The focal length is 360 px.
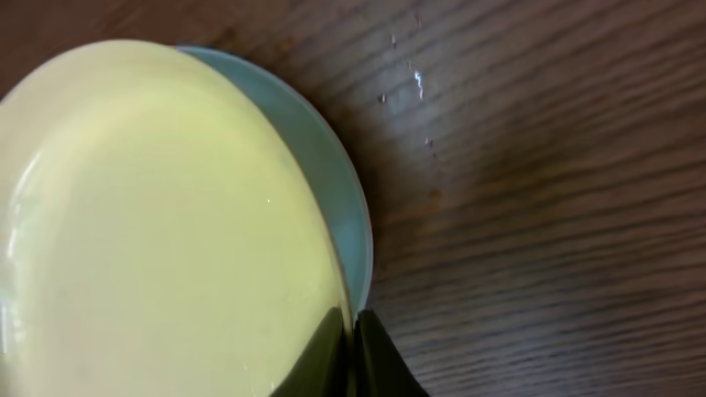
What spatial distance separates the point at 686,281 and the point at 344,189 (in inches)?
5.97

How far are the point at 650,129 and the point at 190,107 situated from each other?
0.181m

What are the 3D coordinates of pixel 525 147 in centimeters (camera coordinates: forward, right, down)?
(15.8, 7.8, -2.2)

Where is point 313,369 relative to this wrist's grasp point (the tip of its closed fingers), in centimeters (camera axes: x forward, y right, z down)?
(-3.3, -0.6, -0.5)

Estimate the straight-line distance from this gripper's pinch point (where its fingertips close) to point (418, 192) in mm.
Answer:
93

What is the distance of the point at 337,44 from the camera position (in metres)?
0.171

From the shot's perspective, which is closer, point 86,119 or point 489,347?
point 86,119

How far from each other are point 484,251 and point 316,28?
13.4 cm

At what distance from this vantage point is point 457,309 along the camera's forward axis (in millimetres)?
179

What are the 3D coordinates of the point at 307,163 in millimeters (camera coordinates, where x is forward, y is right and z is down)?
(159, -19, -15)

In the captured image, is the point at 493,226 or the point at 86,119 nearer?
the point at 86,119

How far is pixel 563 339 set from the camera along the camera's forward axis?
168 millimetres

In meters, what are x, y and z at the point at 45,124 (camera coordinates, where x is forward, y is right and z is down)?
(0.139, -0.119, -0.029)

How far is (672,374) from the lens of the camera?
0.159 metres

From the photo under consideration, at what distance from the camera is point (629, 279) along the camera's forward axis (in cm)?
15.6

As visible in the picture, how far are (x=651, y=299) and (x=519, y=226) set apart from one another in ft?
0.208

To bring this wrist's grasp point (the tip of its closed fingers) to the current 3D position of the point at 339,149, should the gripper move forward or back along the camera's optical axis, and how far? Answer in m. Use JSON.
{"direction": "forward", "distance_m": 0.072}

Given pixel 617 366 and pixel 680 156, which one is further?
pixel 617 366

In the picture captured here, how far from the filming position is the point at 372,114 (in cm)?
17.2

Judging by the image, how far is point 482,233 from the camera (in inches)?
6.65

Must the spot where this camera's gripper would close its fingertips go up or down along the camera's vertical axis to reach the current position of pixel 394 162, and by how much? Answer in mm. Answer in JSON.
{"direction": "up", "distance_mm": 52}

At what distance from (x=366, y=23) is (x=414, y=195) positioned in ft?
0.274

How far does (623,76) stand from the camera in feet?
0.470

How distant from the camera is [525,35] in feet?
0.491

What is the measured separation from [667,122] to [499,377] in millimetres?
137
